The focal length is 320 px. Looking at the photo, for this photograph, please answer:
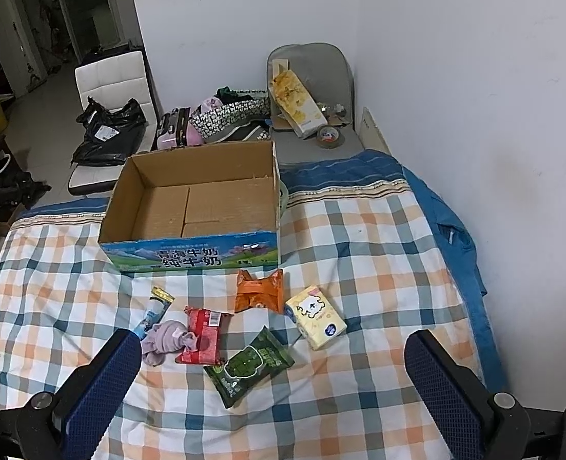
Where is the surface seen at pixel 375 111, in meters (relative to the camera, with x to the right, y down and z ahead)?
(0.379, -0.483, 1.201)

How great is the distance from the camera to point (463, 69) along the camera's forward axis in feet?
1.809

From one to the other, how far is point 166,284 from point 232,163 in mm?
308

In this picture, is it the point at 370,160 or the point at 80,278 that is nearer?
the point at 80,278

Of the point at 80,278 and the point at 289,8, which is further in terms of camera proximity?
the point at 289,8

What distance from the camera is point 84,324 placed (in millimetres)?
519

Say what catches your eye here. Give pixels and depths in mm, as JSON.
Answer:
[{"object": "green packet", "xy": [250, 366], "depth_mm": 467}, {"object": "wall", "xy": [506, 98], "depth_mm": 435}, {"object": "blue tube packet", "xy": [155, 308], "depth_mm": 544}, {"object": "checked tablecloth", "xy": [357, 262], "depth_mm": 599}, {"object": "crumpled lilac sock", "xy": [165, 340], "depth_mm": 467}, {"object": "orange packet", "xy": [258, 290], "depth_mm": 540}]

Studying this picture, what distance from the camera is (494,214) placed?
525mm

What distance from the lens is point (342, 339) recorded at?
524 millimetres

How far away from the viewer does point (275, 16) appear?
1167 mm

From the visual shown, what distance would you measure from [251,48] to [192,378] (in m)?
1.350

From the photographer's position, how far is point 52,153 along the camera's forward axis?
231.1cm

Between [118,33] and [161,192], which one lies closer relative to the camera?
[161,192]

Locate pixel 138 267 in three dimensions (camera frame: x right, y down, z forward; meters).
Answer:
(-0.284, 0.072, 0.581)

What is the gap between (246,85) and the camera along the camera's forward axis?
143.6 cm

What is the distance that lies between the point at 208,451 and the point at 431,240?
0.567 meters

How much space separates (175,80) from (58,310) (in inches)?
48.97

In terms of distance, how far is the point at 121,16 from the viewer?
3035 millimetres
